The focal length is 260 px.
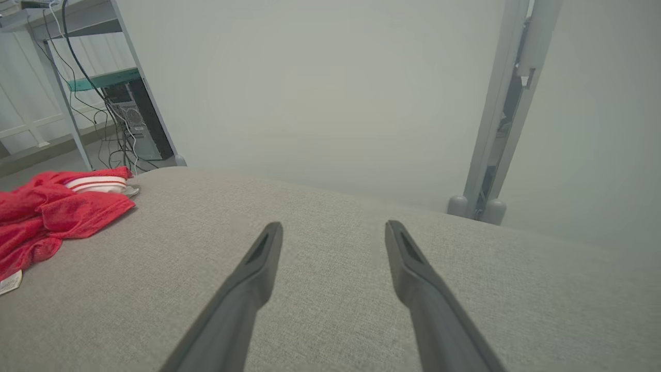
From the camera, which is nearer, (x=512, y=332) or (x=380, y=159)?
(x=512, y=332)

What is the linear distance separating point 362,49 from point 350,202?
336mm

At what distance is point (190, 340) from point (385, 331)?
0.165 metres

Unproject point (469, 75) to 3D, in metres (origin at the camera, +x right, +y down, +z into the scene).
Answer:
(0.252, -0.234, 0.450)

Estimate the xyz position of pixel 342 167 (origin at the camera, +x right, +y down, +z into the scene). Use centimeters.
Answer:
(3.3, -10.0, 66.6)

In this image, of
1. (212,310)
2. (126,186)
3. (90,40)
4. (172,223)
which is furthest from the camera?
(90,40)

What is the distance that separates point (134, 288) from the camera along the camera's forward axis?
24.6cm

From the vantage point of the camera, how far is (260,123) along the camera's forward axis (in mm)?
712

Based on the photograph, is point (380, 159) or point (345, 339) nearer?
point (345, 339)

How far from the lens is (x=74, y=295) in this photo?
9.74 inches

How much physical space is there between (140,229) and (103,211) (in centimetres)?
6.6

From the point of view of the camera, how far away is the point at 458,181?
0.555 metres

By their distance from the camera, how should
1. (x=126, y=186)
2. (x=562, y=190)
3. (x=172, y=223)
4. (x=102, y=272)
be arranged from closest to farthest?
(x=102, y=272), (x=172, y=223), (x=126, y=186), (x=562, y=190)

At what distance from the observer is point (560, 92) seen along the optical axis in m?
0.407

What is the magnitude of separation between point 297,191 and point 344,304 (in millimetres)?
228

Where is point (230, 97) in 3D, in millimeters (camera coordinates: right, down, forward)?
(-277, -303, 713)

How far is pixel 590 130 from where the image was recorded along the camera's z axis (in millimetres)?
410

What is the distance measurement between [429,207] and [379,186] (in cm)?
13.1

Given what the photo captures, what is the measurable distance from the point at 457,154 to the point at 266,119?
0.486 meters

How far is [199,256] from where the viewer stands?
0.913ft

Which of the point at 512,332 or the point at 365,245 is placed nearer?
the point at 512,332

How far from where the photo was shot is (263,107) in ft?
2.237

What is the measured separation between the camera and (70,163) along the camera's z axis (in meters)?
1.581
